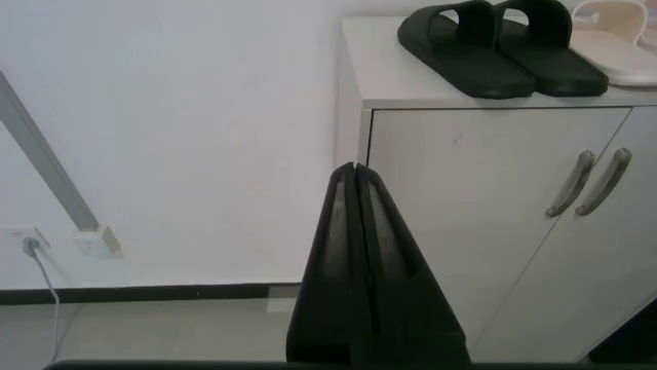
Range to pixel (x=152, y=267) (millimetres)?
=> It's roughly 771 mm from the lens.
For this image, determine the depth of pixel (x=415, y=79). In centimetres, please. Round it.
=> Its depth is about 29 cm.
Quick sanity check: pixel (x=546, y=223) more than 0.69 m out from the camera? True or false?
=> False
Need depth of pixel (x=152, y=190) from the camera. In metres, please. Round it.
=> Its depth is about 0.63 m.
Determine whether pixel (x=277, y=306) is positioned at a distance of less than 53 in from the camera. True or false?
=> True
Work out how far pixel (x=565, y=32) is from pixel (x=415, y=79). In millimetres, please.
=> Just about 168 mm.
